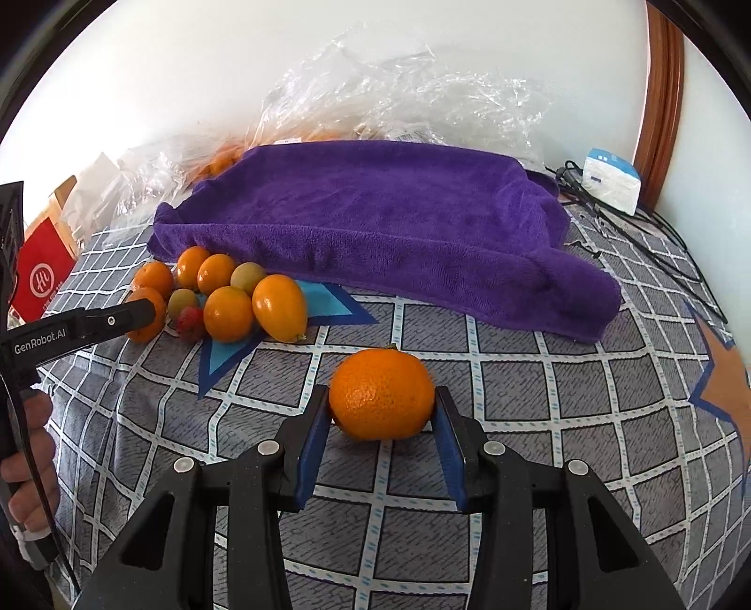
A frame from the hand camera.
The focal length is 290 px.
Which way in the image, up or down, should the robot move the largest orange seen at column 381, row 394 to put it at the purple towel seen at column 441, row 225? Answer: up
Would a finger opening of 8.4 centimetres be too small for the largest orange seen at column 381, row 394? Write 1 for yes and 0 for no. Answer: 0
With respect to the camera, is the largest orange seen at column 381, row 394 moved farther or closer when it's brought to the purple towel seen at column 441, row 225? Answer: farther
